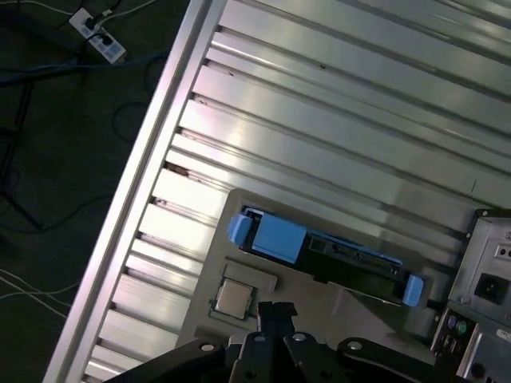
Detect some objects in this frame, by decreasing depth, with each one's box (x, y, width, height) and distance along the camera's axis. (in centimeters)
- white power strip: [69, 8, 58, 56]; 117.1 cm
- square metal chip: [214, 279, 39, 41]; 31.7 cm
- blue and black device: [228, 207, 196, 100]; 18.2 cm

